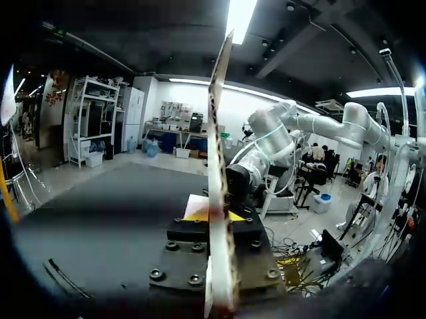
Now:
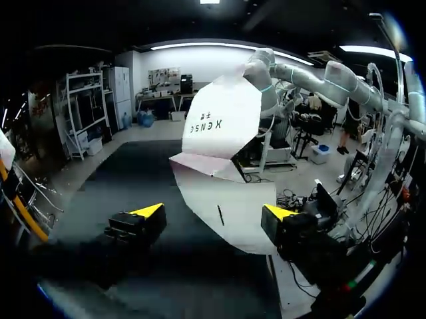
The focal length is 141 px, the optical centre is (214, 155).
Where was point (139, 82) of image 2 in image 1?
[151, 110]
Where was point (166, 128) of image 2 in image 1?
[168, 162]
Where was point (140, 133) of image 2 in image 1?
[142, 160]
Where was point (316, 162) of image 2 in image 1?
[317, 211]
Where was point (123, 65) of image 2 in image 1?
[140, 88]
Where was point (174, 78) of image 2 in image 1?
[185, 114]
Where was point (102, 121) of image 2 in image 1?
[108, 137]
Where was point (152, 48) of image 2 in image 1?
[170, 79]
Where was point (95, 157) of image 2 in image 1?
[92, 170]
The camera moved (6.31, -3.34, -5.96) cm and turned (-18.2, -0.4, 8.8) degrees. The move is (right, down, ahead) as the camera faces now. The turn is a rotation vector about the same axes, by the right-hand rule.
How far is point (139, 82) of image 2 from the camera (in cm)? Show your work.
In image 1: (151, 110)
Lens distortion: too large to triangulate
Depth ≈ 400.4 cm
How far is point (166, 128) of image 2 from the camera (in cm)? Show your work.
In image 1: (168, 162)
Lens distortion: small
With the camera's turn undone = (168, 162) rotated by (18.2, 0.4, -8.8) degrees = (166, 124)
Disparity in y = 124 − 128 = -4 px, too small to triangulate
Depth ≈ 343.5 cm
